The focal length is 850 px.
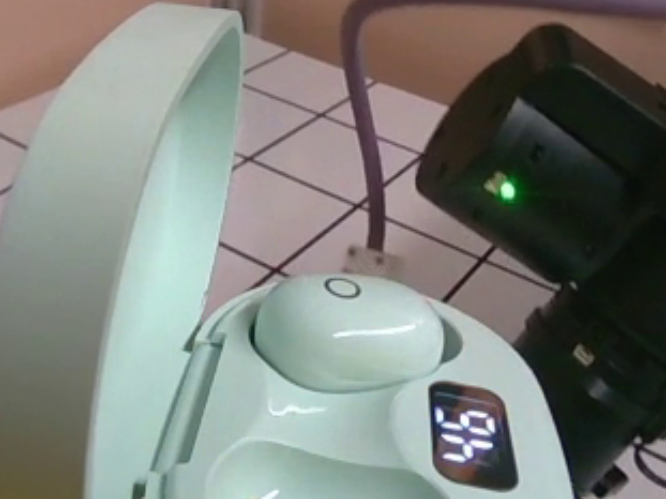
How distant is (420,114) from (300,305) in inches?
26.22

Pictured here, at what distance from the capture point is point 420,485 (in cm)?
7.8

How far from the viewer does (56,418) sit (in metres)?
0.062

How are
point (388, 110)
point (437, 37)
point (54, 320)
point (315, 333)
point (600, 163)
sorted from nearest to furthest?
point (54, 320), point (315, 333), point (600, 163), point (388, 110), point (437, 37)

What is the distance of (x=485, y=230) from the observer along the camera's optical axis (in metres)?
0.276

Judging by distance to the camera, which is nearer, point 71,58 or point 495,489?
point 495,489

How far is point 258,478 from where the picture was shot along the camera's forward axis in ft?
0.261

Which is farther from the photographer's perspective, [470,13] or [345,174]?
[470,13]

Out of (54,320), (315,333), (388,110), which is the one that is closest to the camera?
(54,320)

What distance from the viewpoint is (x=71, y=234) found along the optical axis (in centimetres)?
6.2

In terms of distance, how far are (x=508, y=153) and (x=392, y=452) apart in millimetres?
189

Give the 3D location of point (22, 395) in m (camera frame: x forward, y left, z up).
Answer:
(0.062, 0.023, -0.011)

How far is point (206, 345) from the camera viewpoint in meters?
0.097

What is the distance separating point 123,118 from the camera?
6.7cm

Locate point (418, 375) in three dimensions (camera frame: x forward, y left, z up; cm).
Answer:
(9.2, -0.9, -1.4)

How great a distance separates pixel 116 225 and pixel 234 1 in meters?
0.869

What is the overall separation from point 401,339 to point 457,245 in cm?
50.1

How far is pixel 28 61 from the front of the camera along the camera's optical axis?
28.02 inches

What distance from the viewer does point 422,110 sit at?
0.753 metres

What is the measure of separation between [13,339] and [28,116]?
667mm

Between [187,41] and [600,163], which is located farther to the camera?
[600,163]

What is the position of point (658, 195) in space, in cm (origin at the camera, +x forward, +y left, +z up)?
(26.2, -10.1, 1.7)
